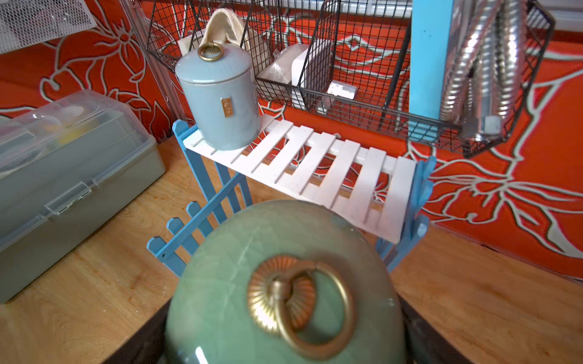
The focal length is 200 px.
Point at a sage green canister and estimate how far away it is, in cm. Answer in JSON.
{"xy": [286, 293], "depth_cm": 5.7}
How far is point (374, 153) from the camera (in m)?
0.242
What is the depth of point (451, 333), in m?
0.353
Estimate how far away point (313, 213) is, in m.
0.083
